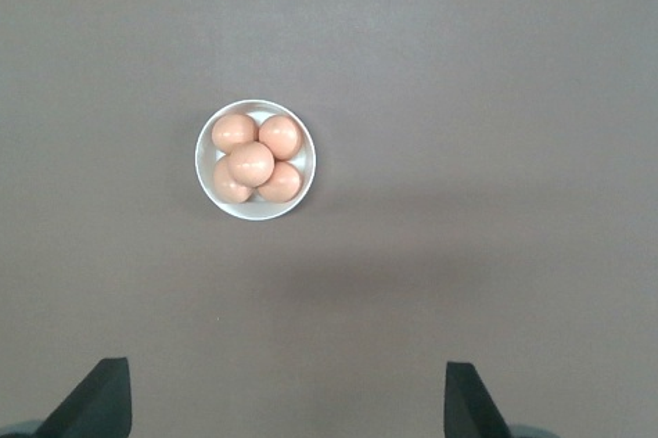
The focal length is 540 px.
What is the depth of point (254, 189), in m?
0.543
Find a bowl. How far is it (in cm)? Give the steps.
Position in the image: (256, 208)
Endpoints: (255, 100), (255, 221)
Size in the image = 221 − 100 = 121 px
Real size ≈ 12.1 cm
Distance = focal length × real size ÷ size in the image = 540 × 12.1 ÷ 121 = 54.0 cm
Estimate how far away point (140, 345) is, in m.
0.605
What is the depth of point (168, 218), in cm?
58.3
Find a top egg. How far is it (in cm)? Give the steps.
Position in the image: (234, 129)
Endpoints: (214, 140), (253, 121)
Size in the image = √((253 − 214)² + (140 − 121)²) = 43 px
Real size ≈ 4.3 cm
Distance = focal length × real size ÷ size in the image = 540 × 4.3 ÷ 43 = 54.0 cm
